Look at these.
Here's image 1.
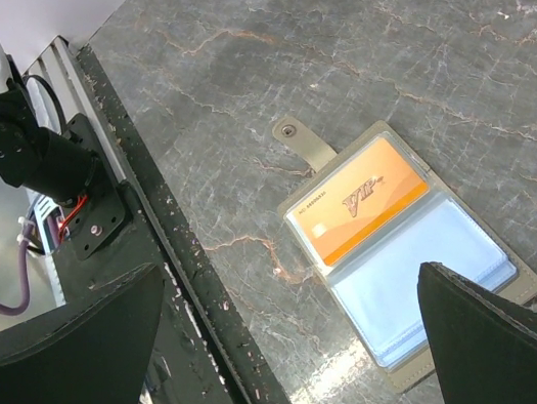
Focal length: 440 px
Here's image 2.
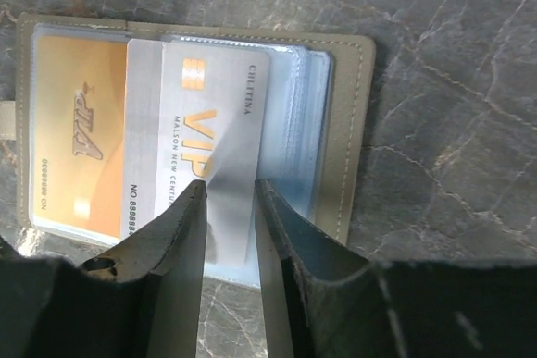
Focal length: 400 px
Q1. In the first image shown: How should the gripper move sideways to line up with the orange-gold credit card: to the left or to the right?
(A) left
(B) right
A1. B

